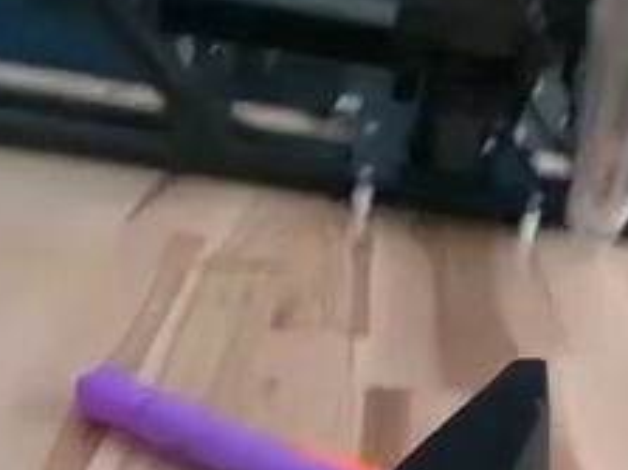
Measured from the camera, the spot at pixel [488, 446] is 3 inches away.
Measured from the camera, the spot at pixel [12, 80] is 27 inches away.
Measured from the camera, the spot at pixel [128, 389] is 13 inches away.
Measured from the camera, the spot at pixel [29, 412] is 14 inches away.
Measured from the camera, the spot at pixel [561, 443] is 14 inches away.
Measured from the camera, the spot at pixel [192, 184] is 23 inches away.
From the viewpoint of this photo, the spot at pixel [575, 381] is 16 inches away.
